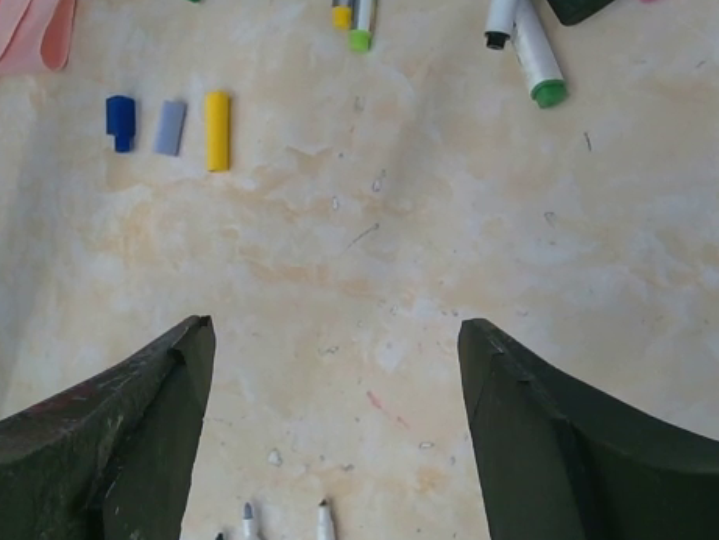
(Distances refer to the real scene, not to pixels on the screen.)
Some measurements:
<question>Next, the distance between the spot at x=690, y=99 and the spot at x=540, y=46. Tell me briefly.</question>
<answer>Approximately 0.056 meters.</answer>
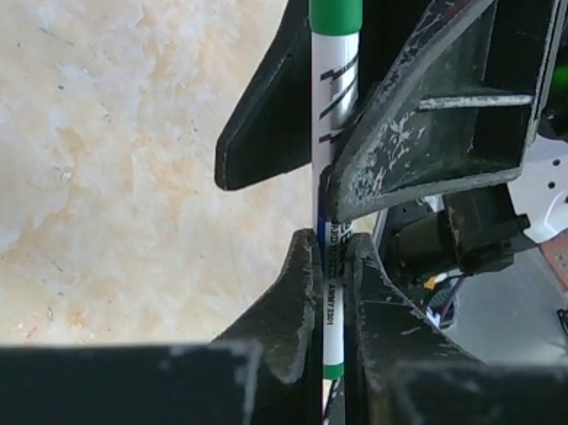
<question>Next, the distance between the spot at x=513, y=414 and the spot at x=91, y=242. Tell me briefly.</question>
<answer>Approximately 0.358 meters.</answer>
